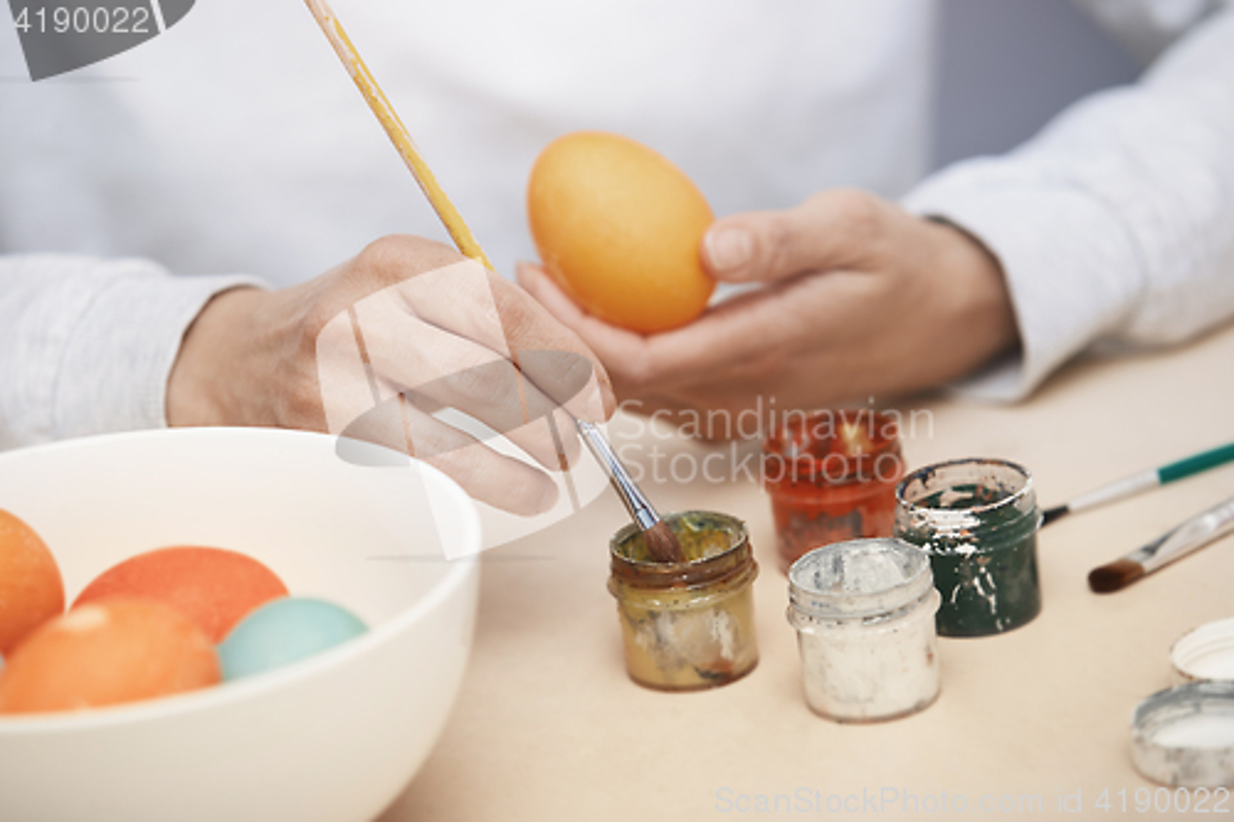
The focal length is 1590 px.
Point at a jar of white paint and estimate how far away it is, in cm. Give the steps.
Pixel: (865, 628)
Edges: (855, 541), (877, 719)
Span in pixels = √((877 − 855)² + (719 − 541)²) = 179 px
Real span ≈ 4.5 cm
Distance = focal length × real span / span in pixels = 1590 × 4.5 / 179 = 40.0 cm
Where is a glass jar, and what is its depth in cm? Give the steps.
Pixel: (976, 541)
Edges: (951, 462), (1003, 630)
Span in pixels = √((1003 − 951)² + (630 − 462)²) = 176 px
Real span ≈ 4.7 cm
Distance = focal length × real span / span in pixels = 1590 × 4.7 / 176 = 42.5 cm
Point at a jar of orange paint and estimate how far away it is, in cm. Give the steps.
Pixel: (832, 477)
Edges: (781, 568), (879, 413)
Span in pixels = √((879 − 781)² + (568 − 413)²) = 183 px
Real span ≈ 5.6 cm
Distance = focal length × real span / span in pixels = 1590 × 5.6 / 183 = 48.7 cm
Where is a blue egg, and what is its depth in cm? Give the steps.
Pixel: (285, 635)
Edges: (220, 655), (359, 618)
Span in pixels = √((359 − 220)² + (655 − 618)²) = 144 px
Real span ≈ 3.1 cm
Distance = focal length × real span / span in pixels = 1590 × 3.1 / 144 = 34.2 cm
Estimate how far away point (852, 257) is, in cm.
57.8
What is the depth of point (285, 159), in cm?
68.7
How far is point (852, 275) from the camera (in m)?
0.59
